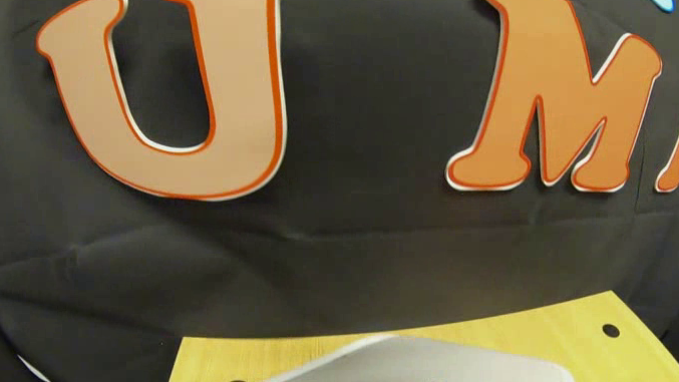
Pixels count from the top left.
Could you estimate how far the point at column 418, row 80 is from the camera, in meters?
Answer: 0.316 meters
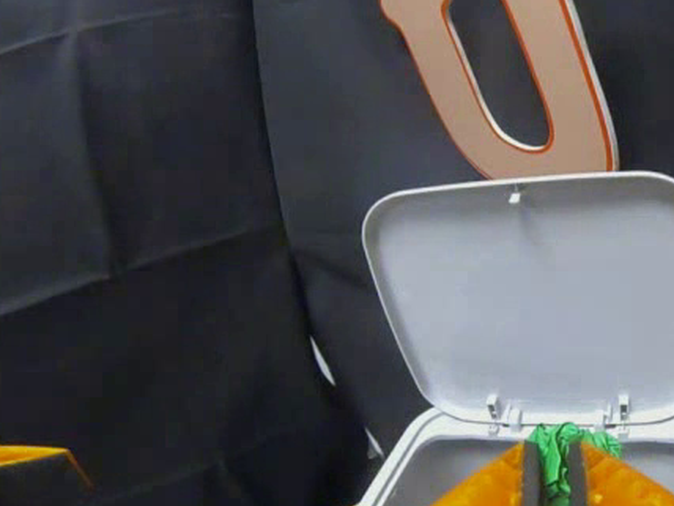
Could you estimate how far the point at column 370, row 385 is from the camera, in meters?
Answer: 0.860 meters
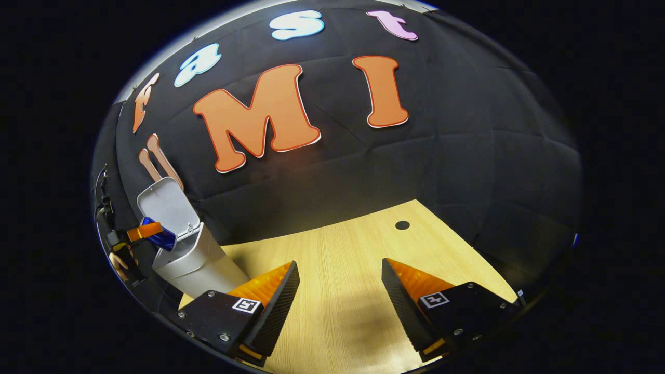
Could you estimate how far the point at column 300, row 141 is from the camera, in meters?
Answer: 0.484 meters
